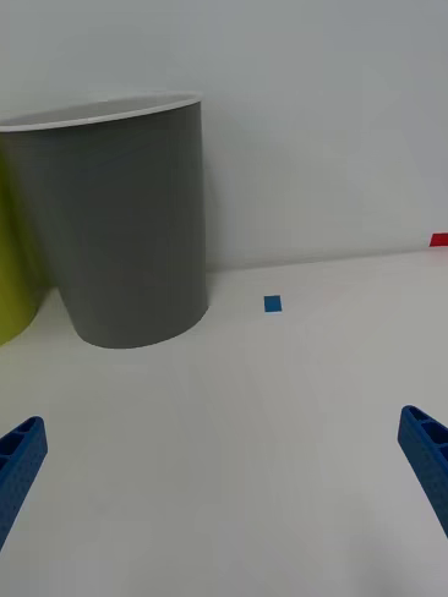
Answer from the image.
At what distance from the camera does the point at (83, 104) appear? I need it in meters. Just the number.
0.57

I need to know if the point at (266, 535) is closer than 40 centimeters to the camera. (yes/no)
yes

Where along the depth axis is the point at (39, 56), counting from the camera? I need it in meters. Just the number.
0.56

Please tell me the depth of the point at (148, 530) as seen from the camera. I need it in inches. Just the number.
13

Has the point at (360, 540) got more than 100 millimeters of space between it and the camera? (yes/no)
yes

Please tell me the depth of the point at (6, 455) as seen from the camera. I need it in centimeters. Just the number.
15

